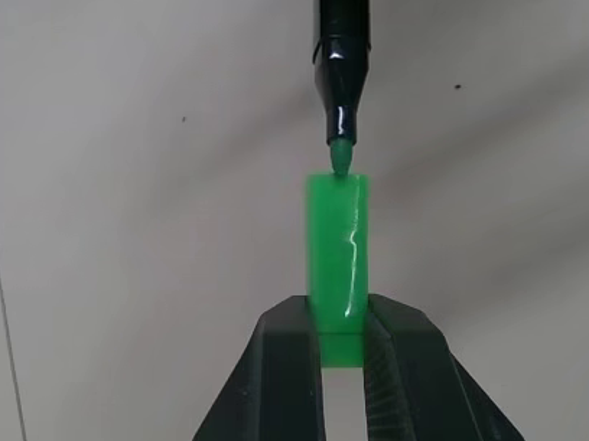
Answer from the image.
Of pixel x=345, y=173 and pixel x=448, y=177, the one sitting further away is pixel x=448, y=177.
Of pixel x=214, y=133 and pixel x=332, y=248, the one sitting further away is pixel x=214, y=133.
Of pixel x=461, y=183 and pixel x=208, y=176, the one sitting further away is pixel x=208, y=176.
The segment joining pixel x=208, y=176 and pixel x=214, y=133 has a length of 0.7in.
